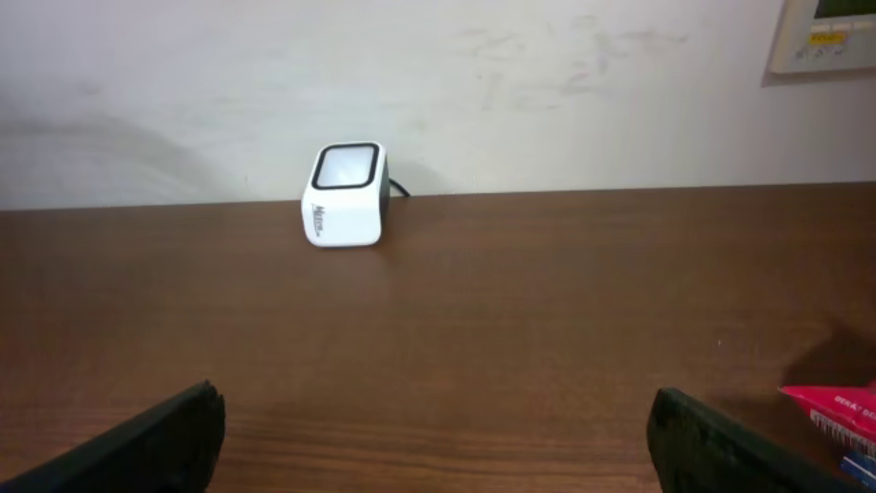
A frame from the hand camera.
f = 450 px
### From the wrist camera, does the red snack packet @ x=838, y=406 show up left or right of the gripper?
Right, as far as I can tell.

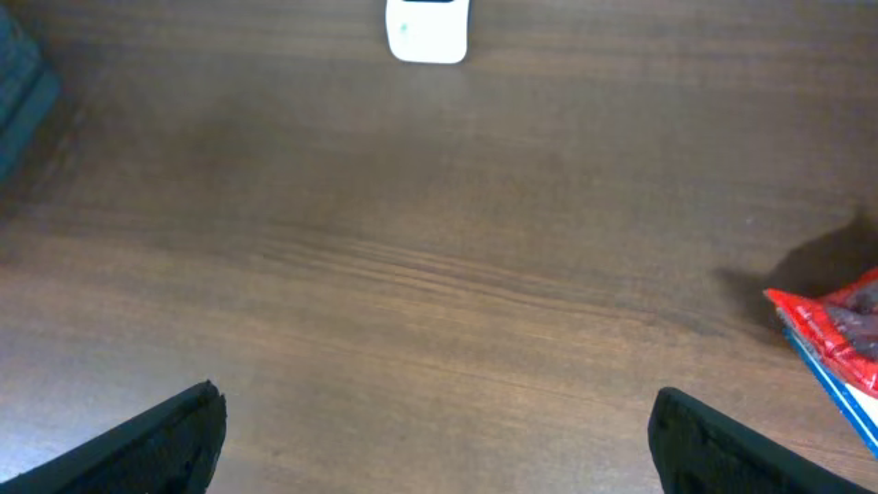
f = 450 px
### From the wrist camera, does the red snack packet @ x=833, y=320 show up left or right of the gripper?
Right, as far as I can tell.

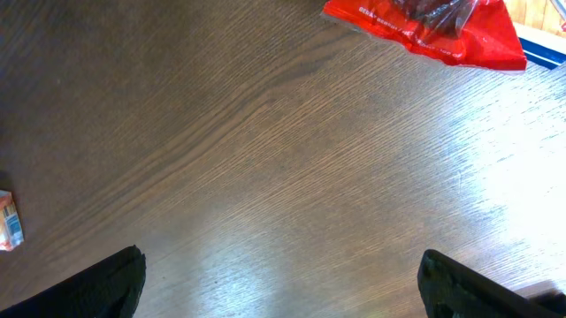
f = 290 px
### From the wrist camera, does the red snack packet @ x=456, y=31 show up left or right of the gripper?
Right, as far as I can tell.

